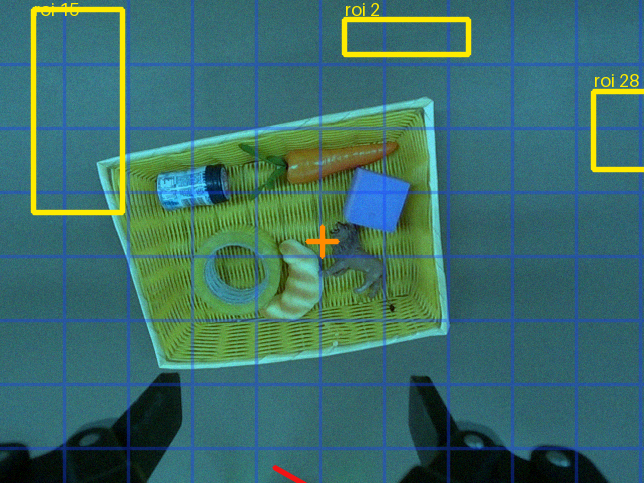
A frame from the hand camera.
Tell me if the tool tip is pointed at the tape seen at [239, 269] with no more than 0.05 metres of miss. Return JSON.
{"value": false}

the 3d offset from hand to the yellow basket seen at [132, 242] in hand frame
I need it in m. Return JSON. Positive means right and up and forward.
{"right_m": -0.225, "up_m": 0.023, "forward_m": 0.325}

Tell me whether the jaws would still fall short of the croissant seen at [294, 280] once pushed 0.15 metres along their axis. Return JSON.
{"value": true}

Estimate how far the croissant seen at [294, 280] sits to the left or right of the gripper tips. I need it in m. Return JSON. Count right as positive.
{"right_m": -0.025}

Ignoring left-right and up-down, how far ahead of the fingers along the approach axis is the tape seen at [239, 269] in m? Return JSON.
{"value_m": 0.383}

